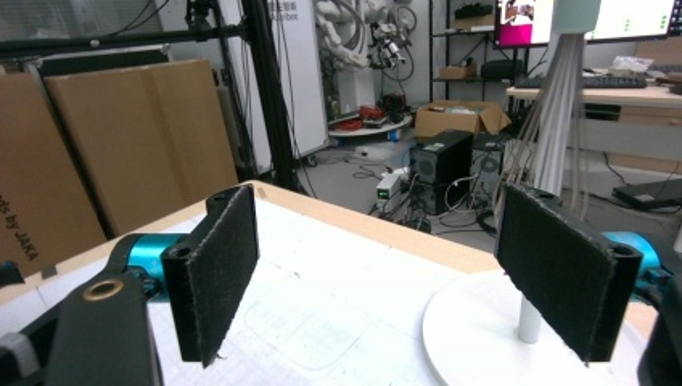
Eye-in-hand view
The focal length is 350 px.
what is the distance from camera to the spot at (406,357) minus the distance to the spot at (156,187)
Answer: -5.2ft.
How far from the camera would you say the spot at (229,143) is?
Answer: 7.3ft.
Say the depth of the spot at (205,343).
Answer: 0.2ft.
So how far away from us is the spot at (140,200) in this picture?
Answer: 6.3ft.
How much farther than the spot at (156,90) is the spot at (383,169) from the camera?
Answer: 2.4ft.
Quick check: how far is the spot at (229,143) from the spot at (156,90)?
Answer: 1.7ft.
